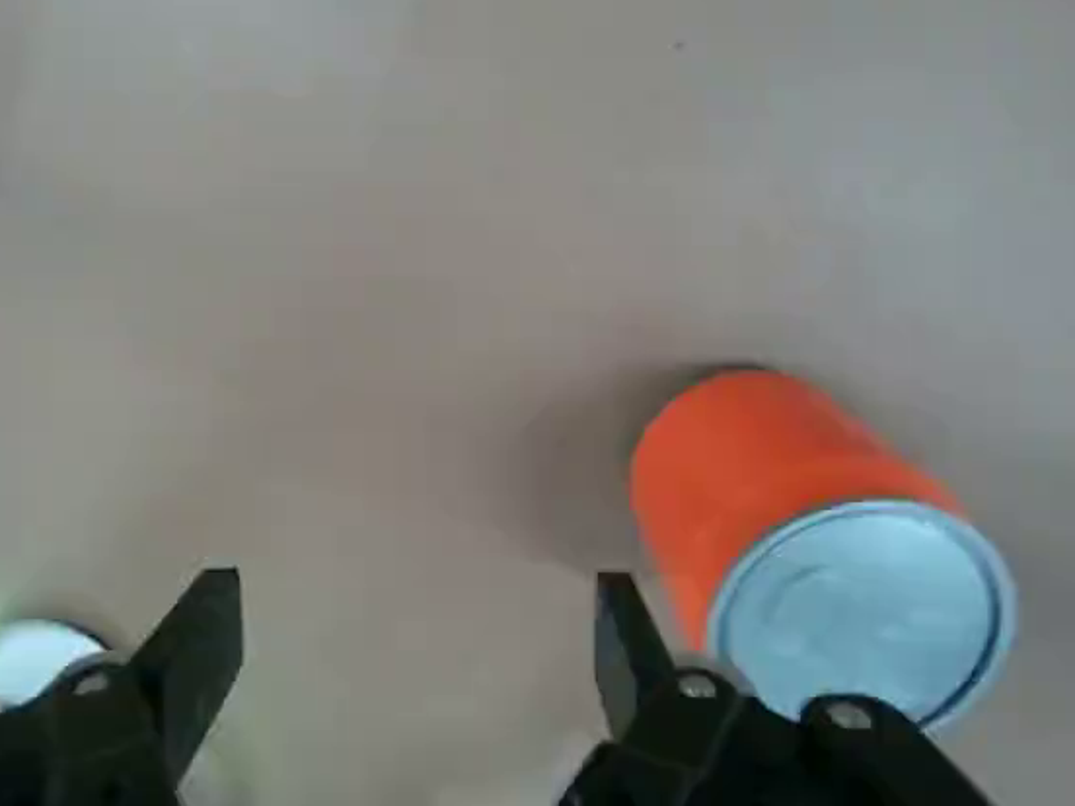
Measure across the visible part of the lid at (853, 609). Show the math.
Physical size ~ 16.8 cm
Edge pixels: (716, 600), (1013, 621)
Apparent size = sqrt((1013 - 716)**2 + (621 - 600)**2) = 298 px
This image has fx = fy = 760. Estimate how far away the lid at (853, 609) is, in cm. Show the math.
Depth = focal length * physical size / apparent size = 760 * 16.8 / 298 = 42.8 cm
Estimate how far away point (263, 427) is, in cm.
60.4
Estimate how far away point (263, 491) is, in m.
0.62
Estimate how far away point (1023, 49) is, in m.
0.51
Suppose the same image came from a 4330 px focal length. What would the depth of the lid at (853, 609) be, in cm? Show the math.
Depth = focal length * physical size / apparent size = 4330 * 16.8 / 298 = 244.1 cm
